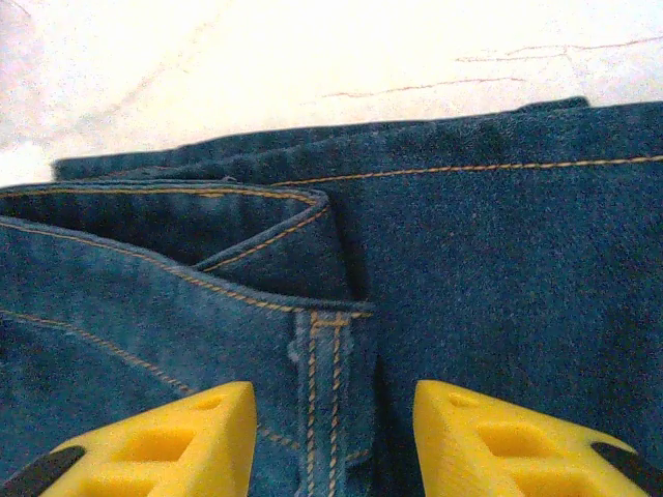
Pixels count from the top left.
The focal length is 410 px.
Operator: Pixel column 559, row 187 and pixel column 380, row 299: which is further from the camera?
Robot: Pixel column 380, row 299.
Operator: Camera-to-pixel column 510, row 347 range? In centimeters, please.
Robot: 11.0 cm.
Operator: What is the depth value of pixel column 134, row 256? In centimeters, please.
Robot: 13.7 cm.
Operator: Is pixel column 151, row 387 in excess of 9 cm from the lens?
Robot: Yes.
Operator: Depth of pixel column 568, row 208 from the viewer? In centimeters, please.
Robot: 10.3 cm.
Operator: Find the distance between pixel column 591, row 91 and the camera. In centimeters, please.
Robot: 10.9 cm.
